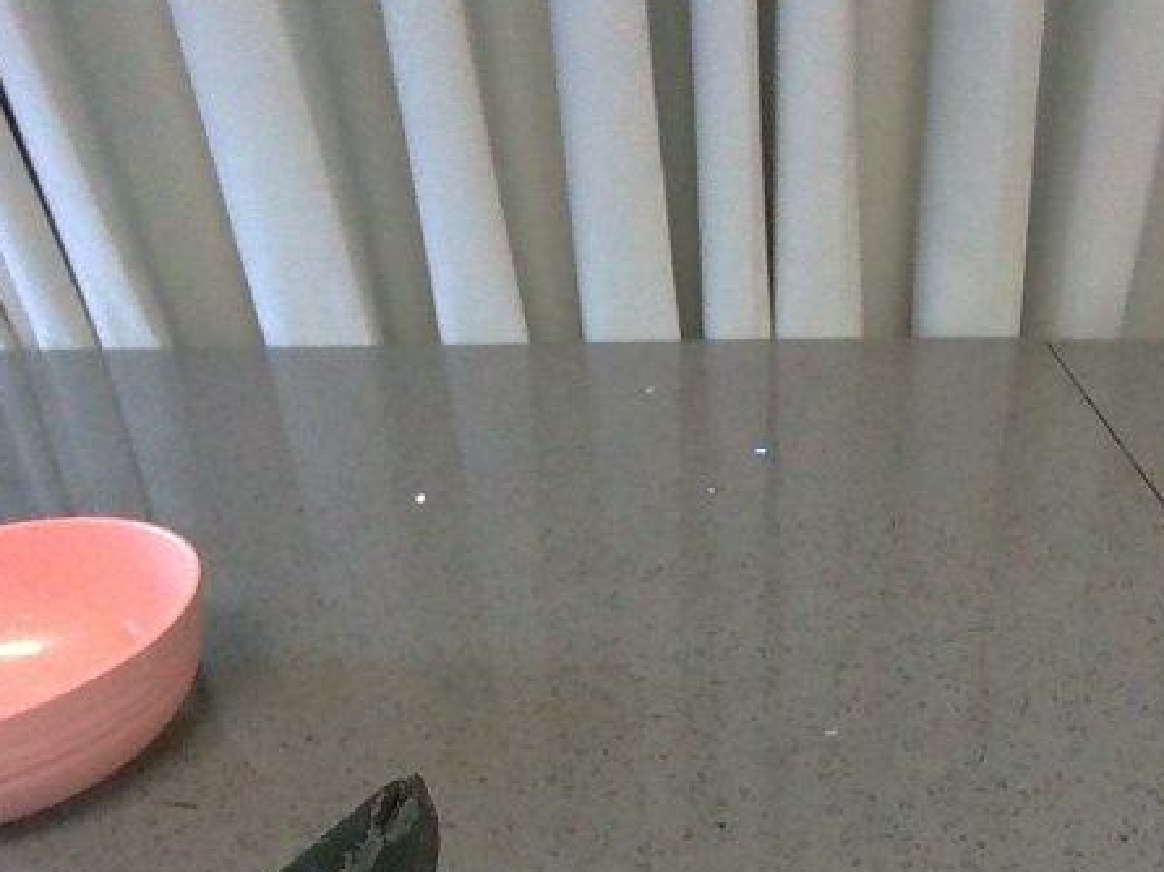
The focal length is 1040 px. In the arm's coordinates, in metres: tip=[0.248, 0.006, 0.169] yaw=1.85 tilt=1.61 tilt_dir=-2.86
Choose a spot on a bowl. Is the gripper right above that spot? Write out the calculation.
Bowl: at (37, 661)
Going straight down, the gripper lands: below the image
Gap right in the image: about -0.273 m
Gap up in the image: about 0.241 m
Image right, in the arm's axes = (cos(yaw), sin(yaw)) = (cos(1.85), sin(1.85)) = (-0.276, 0.961)
Image up, in the arm's axes = (-sin(yaw), cos(yaw)) = (-0.961, -0.276)
Move = gap right * image right + gap up * image up = -0.273 * (-0.276, 0.961) + 0.241 * (-0.961, -0.276) = (-0.156, -0.329) m
Goal = tip + move = (0.248, 0.006) + (-0.156, -0.329) = (0.092, -0.323) m
Length of the move = sqrt((-0.156)^2 + (-0.329)^2) = 0.364 m
Lined up (within 0.02 m)? 0.364 >= 0.02, so no
